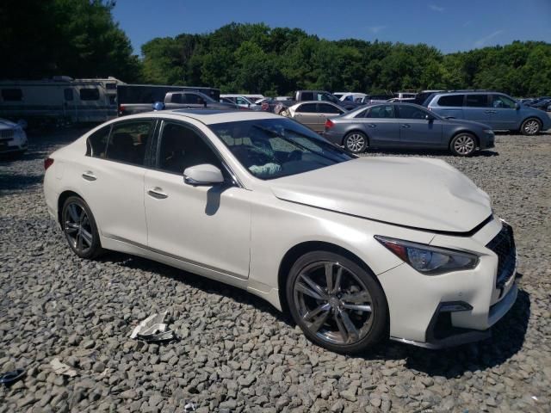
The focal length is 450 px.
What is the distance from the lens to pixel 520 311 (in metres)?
3.59

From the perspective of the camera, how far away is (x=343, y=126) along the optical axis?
13391 millimetres

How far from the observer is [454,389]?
2.75 m

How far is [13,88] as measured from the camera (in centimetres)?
2517

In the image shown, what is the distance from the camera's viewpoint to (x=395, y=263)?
2.72 meters

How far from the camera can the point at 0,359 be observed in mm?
3156

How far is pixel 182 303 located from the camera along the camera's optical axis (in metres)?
3.93

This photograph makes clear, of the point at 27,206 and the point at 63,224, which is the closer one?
the point at 63,224

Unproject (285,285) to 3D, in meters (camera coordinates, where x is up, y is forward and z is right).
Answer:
(-0.57, 3.26, 0.07)

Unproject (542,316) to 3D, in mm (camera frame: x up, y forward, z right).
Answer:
(-853, 3523, 2076)

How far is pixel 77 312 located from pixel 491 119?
55.6 ft

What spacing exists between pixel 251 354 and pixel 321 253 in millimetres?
887

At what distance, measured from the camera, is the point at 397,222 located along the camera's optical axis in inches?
111

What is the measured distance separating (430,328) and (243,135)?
218 centimetres

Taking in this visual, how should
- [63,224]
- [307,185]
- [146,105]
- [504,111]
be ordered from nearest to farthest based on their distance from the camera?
[307,185], [63,224], [504,111], [146,105]

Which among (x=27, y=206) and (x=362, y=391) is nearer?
(x=362, y=391)

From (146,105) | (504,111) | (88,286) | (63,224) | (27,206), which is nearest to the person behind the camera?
(88,286)

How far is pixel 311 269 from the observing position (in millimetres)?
3078

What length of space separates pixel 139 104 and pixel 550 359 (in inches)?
808

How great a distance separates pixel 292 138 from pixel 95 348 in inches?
95.1

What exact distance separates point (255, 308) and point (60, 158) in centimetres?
284

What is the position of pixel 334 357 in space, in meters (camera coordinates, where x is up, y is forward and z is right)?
(-1.03, 3.10, 0.40)
